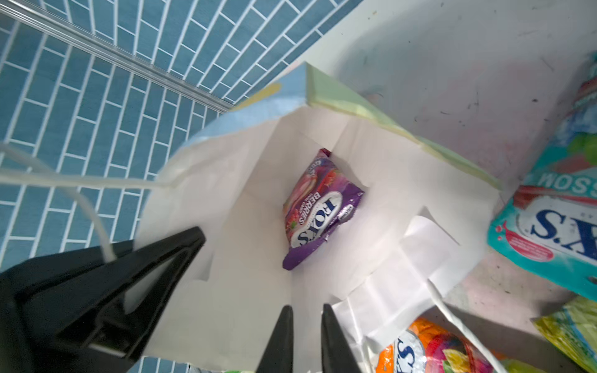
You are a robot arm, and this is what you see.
The purple packet lies ahead of the gripper tips, along the gripper axis, by 16.1 cm.
Relative to the gripper, the purple packet is on the right.
